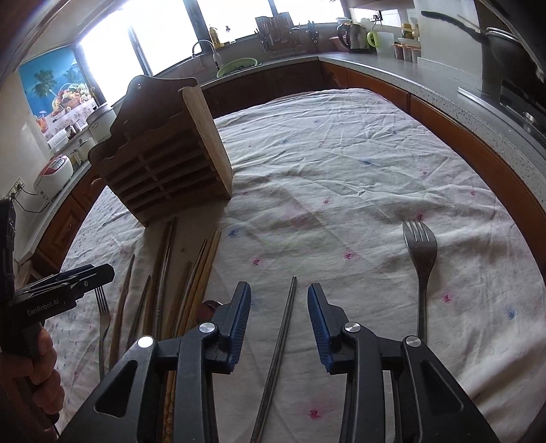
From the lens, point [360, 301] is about 5in away.
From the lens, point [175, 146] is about 7in away.
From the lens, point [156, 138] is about 7in away.
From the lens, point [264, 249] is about 7in away.
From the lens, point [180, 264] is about 8in away.
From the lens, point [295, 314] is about 5in away.
